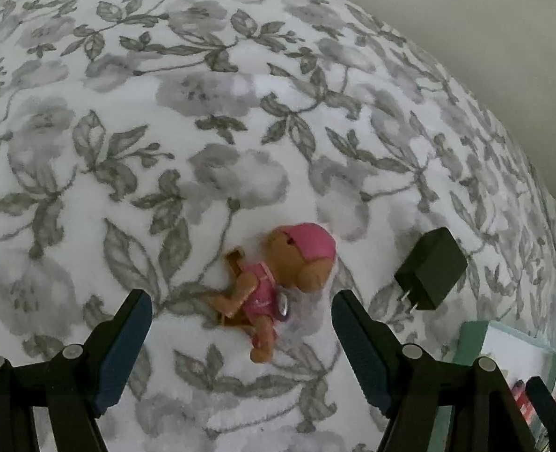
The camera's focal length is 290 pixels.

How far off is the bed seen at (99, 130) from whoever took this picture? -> The depth is 16.0 cm.
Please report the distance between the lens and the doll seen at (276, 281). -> About 15.1 cm.
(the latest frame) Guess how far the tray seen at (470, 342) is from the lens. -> About 18.9 cm from the camera.
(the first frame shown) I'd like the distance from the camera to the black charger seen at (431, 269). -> Maybe 18.0 cm.
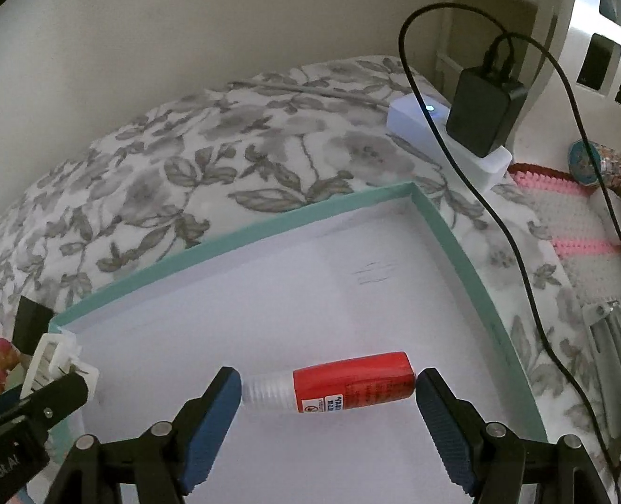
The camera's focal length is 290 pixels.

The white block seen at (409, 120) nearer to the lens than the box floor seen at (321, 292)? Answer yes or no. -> no
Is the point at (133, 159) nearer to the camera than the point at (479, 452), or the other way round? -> I'd say the point at (479, 452).
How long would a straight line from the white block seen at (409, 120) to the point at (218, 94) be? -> Roughly 24.5 cm.
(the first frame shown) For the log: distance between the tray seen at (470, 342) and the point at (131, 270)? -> Approximately 26.2 cm.
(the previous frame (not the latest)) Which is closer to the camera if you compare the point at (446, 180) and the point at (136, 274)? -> That would be the point at (136, 274).
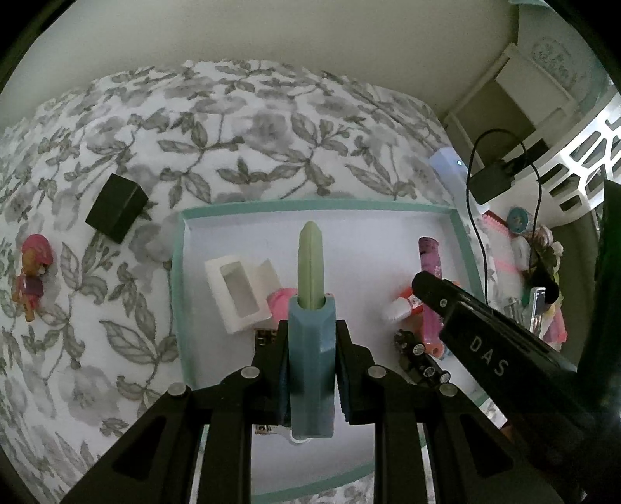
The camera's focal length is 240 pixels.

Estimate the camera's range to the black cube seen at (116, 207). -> 14.0 cm or so.
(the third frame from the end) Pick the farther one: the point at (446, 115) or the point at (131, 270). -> That would be the point at (446, 115).
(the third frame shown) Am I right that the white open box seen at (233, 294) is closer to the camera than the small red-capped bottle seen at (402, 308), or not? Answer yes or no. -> yes
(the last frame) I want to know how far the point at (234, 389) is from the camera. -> Approximately 6.7 cm.
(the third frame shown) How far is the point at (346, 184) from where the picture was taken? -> 23.5 cm or so.
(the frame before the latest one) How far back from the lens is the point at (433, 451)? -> Around 11.3 cm.
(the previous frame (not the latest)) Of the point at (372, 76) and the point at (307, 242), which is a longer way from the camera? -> I think the point at (372, 76).
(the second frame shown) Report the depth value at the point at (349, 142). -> 24.0 cm.
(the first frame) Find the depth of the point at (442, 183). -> I'd estimate 23.7 cm.
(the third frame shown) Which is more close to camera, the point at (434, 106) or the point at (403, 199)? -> The nearer one is the point at (403, 199).
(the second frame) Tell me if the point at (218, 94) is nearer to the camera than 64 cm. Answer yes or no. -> yes
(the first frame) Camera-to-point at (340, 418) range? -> Estimated at 16.1 cm.
